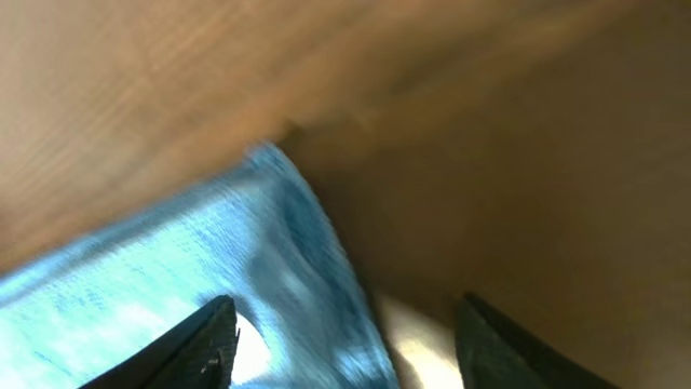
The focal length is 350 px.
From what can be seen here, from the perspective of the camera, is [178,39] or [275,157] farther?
[178,39]

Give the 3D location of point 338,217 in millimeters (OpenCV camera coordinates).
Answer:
(-1, 8, 115)

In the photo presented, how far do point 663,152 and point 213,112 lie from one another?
13.9 cm

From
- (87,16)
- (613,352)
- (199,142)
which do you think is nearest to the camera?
(613,352)

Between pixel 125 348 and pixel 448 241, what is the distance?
0.481 ft

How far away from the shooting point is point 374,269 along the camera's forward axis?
10.9 cm

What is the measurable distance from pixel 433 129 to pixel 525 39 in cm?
3.2

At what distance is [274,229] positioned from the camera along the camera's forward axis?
0.126 meters

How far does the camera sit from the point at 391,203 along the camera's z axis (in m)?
0.107

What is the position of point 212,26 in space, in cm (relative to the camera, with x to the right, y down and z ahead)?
(-5.2, -6.6, 13.8)

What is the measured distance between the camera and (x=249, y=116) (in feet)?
0.427

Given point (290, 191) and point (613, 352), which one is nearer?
point (613, 352)

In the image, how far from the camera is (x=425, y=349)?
10.2 cm

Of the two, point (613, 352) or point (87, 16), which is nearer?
point (613, 352)

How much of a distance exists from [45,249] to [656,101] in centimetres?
27.0

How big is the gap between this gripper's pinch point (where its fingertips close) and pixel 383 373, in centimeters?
2.6

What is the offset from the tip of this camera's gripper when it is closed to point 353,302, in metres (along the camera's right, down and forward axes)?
(0.004, 0.000, 0.017)

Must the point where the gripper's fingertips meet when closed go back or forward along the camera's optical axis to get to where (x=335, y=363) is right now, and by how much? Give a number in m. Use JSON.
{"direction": "forward", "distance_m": 0.020}

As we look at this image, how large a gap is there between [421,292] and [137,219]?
0.421 feet

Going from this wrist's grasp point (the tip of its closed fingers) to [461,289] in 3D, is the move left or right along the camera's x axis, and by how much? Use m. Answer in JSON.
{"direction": "right", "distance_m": 0.034}

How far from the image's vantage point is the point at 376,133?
0.108 meters

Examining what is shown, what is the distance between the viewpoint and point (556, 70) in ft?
0.286

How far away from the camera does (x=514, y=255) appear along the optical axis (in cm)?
9.2

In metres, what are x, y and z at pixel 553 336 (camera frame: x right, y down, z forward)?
(0.054, 0.036, 0.088)

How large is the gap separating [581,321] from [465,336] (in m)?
0.028

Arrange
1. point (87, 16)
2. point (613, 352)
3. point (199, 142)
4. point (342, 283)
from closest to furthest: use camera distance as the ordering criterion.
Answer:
point (613, 352), point (342, 283), point (199, 142), point (87, 16)

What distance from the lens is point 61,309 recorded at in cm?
16.6
